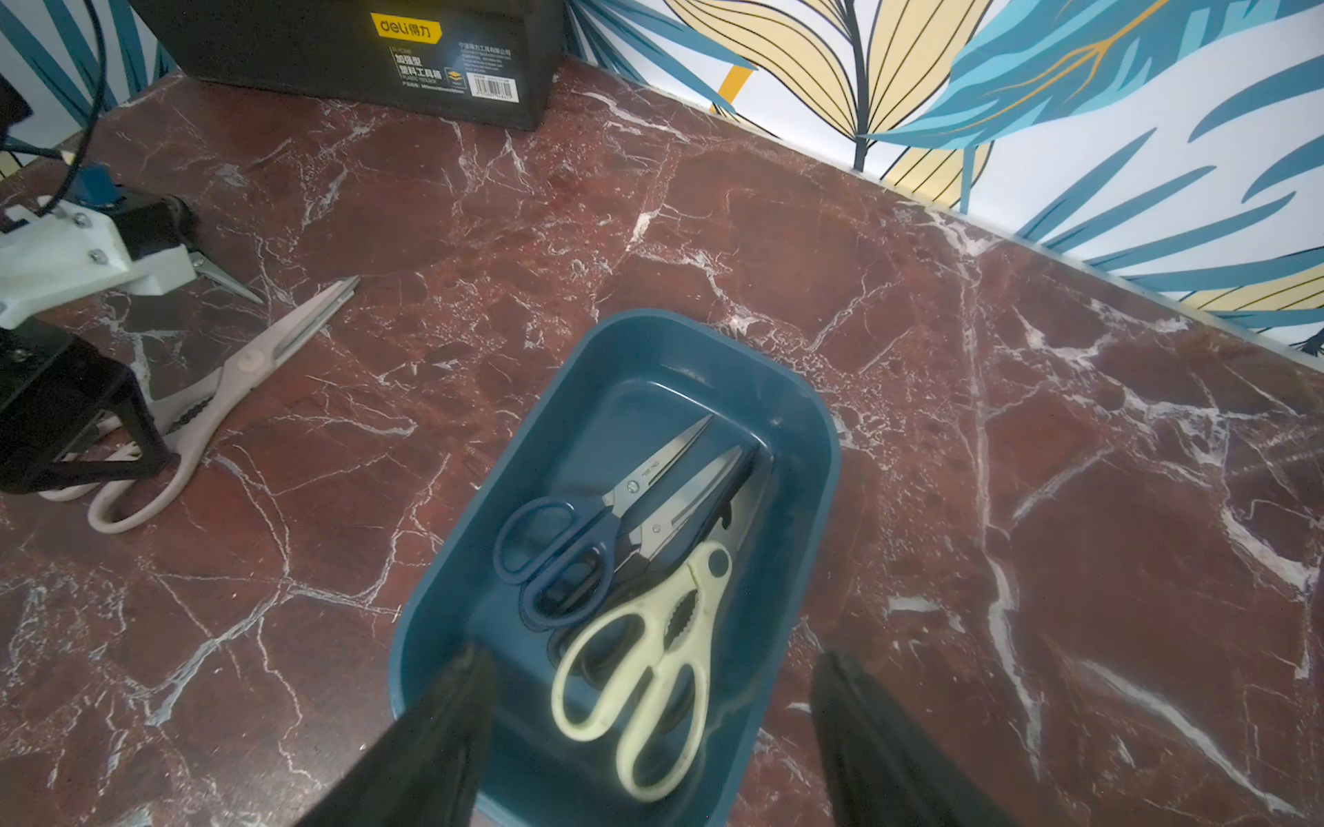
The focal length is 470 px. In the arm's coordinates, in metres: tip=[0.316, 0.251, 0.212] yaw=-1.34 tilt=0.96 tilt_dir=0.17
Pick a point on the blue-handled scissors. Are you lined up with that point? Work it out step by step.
Blue-handled scissors: pixel (586, 541)
Spot straight below the gripper: (622, 674)
Gap right in the picture ≈ -0.023 m
Gap up in the picture ≈ 0.063 m
Picture right, in the arm's axes = (cos(yaw), sin(yaw)) = (cos(-1.34), sin(-1.34)) = (0.229, -0.973)
Picture up, in the arm's axes = (-sin(yaw), cos(yaw)) = (0.973, 0.229)
Move = gap right × picture right + gap up × picture up = -0.023 × (0.229, -0.973) + 0.063 × (0.973, 0.229) = (0.056, 0.037) m
Target = tip + move = (0.316, 0.251) + (0.056, 0.037) = (0.372, 0.288) m
Distance to move = √(0.056² + 0.037²) = 0.067 m
Lined up (within 0.02 m)? 0.067 ≥ 0.02, so no
